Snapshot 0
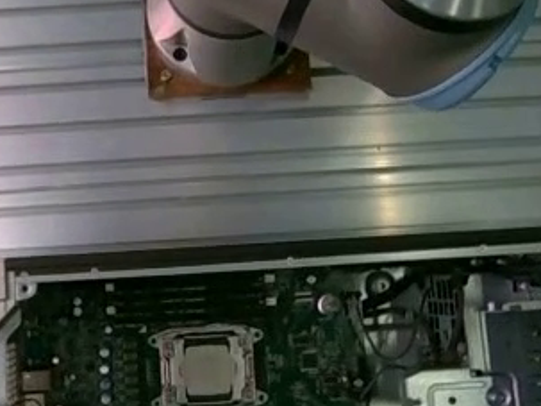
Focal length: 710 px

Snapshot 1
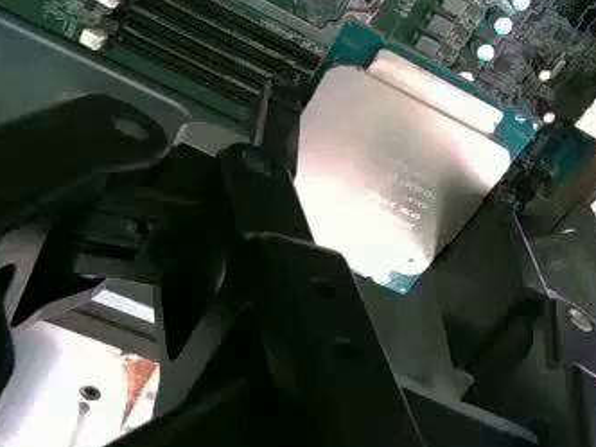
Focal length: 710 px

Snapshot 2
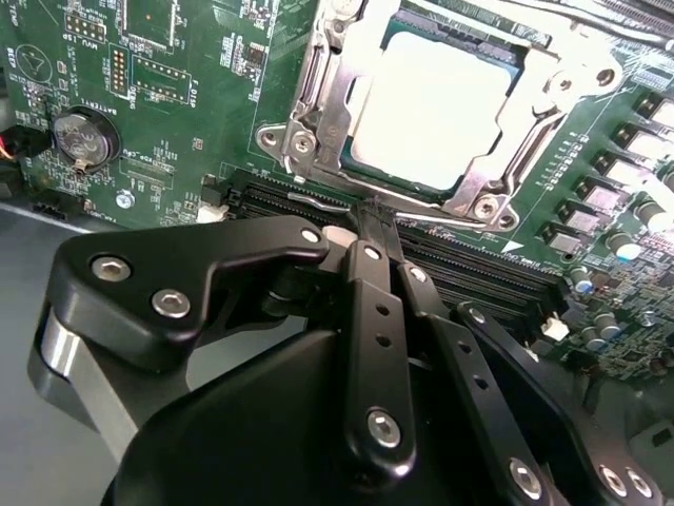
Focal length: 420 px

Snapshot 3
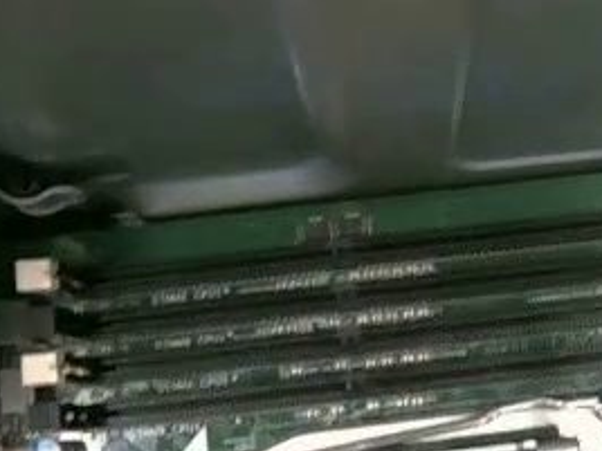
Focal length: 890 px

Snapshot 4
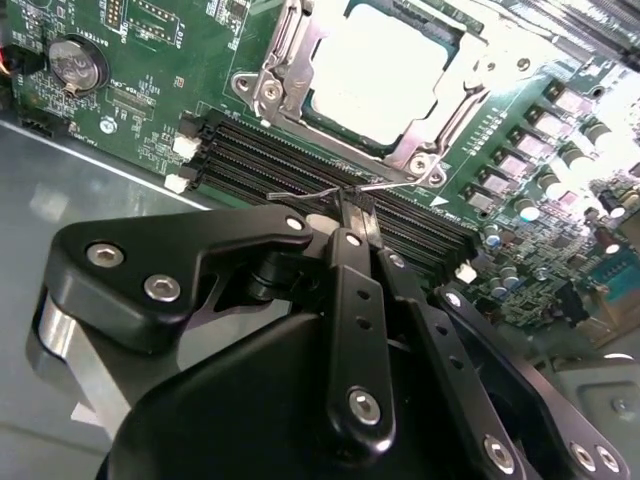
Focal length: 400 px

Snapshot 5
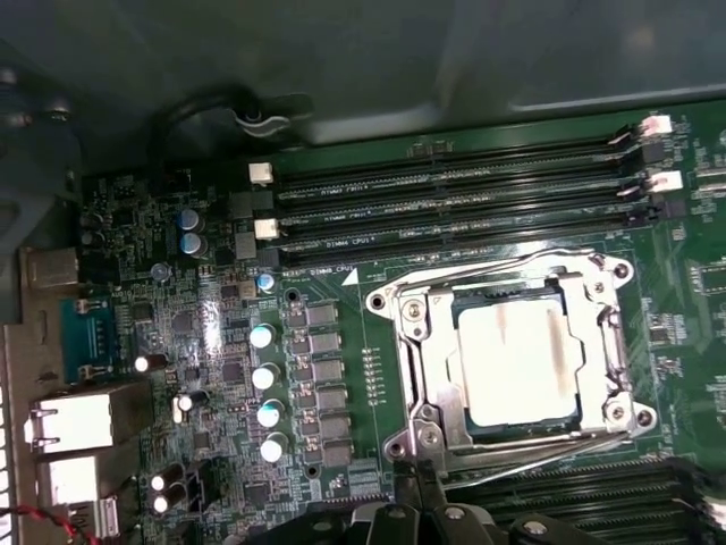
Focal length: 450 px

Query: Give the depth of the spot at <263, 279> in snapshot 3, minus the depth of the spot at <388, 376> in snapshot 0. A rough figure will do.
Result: -45 cm
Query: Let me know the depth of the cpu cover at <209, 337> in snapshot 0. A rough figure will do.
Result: around 63 cm
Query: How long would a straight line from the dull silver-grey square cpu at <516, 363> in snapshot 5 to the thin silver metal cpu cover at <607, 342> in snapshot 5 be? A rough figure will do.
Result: around 4 cm
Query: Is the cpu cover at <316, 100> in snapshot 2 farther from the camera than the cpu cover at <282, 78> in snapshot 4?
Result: no
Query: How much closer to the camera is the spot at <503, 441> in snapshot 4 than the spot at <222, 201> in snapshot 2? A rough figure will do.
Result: 8 cm
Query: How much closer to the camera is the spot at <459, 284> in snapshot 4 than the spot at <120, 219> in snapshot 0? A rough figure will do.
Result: 47 cm
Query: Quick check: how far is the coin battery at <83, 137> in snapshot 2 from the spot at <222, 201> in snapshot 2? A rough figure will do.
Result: around 6 cm
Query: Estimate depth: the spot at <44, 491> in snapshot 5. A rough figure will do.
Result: around 14 cm
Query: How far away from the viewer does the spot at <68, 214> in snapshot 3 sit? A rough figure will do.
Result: around 21 cm
